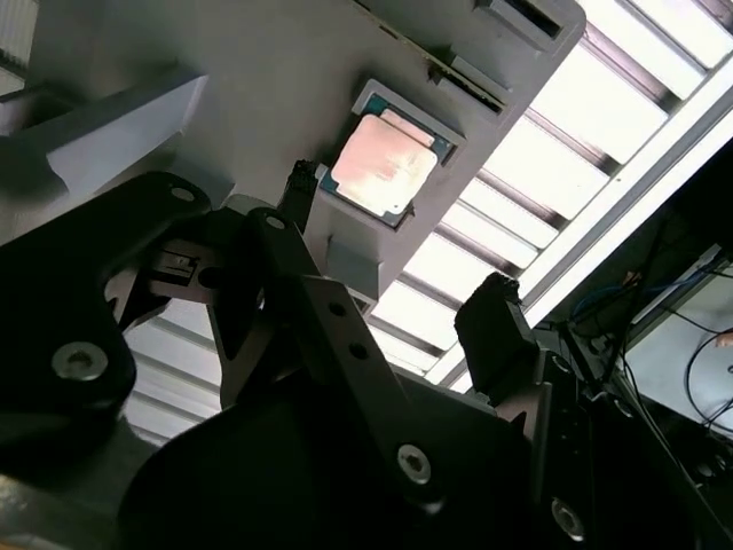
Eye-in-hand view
<question>Is the separation between the cpu at [385, 159] and the camera under 10 cm? (yes/no)</question>
<answer>no</answer>
<question>please estimate depth for the surface at [489, 268]</question>
<answer>28.3 cm</answer>
<question>distance camera the surface at [212, 384]</question>
<answer>34.5 cm</answer>
<question>How far is the cpu at [385, 159] from the surface at [212, 384]?</question>
<answer>22.3 cm</answer>
<question>Distance from the surface at [489, 268] to the surface at [699, 361]?</question>
<answer>133.3 cm</answer>
<question>i need the depth for the surface at [307, 468]</question>
<answer>6.5 cm</answer>
<question>Depth of the surface at [392, 288] from the viewer?</question>
<answer>29.2 cm</answer>
